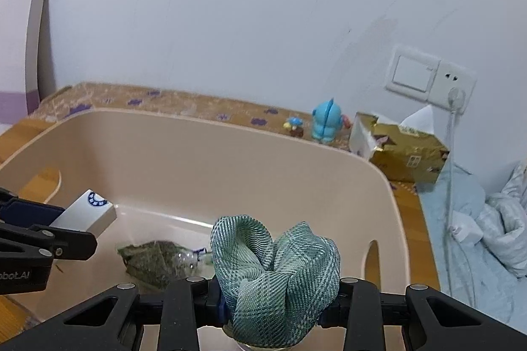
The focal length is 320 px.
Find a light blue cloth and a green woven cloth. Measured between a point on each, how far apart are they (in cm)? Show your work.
Light blue cloth: at (496, 275), depth: about 41.7 cm
Green woven cloth: at (277, 287), depth: about 9.5 cm
Offset across the image: about 38.2 cm
Depth offset = 41.7 - 9.5 = 32.2 cm
Straight-line distance = sqrt(offset across the image^2 + depth offset^2) = sqrt(38.2^2 + 32.2^2) = 50.0 cm
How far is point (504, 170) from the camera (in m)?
0.583
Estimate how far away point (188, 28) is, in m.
0.541
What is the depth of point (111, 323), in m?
0.066
